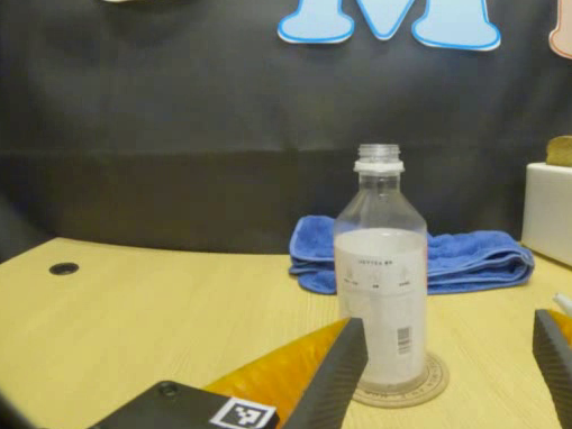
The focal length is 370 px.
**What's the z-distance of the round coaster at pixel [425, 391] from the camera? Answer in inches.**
The depth is 9.4in.

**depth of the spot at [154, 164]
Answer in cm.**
57.3cm, roughly.

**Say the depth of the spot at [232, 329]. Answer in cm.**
Approximately 37.5cm.

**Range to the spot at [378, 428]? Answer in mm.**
Estimated at 213mm.

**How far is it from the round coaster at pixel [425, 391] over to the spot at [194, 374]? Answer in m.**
I'd say 0.197m.

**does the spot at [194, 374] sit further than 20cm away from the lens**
yes

